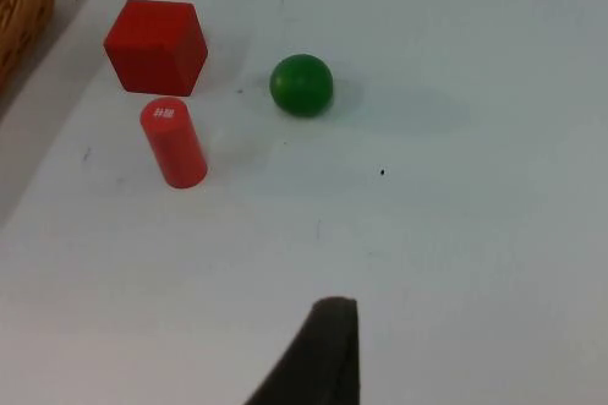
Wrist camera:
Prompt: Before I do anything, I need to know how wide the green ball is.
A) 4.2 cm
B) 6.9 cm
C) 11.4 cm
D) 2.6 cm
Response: A

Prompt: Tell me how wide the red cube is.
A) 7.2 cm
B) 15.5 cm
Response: A

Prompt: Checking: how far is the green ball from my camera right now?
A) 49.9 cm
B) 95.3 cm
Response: A

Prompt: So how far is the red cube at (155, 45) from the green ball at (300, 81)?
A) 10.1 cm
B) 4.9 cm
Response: A

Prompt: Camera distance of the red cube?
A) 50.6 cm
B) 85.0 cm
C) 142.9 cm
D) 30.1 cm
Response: A

